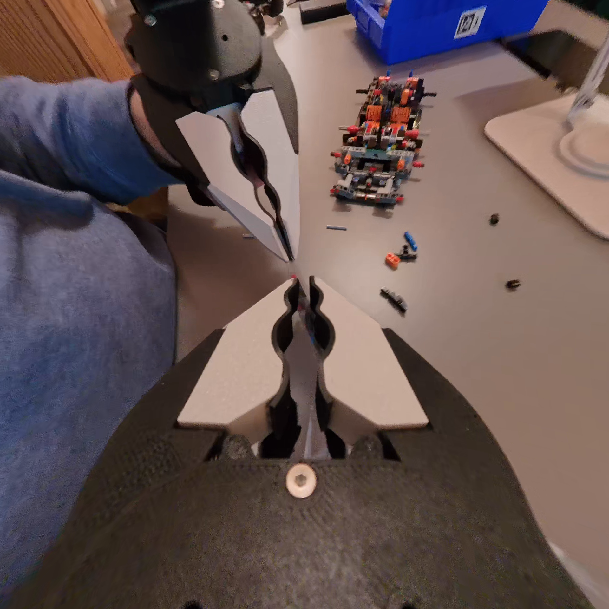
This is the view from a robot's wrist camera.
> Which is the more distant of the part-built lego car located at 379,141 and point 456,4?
Point 456,4
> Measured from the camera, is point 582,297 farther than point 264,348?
Yep
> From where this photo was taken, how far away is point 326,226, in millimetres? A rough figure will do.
300 mm
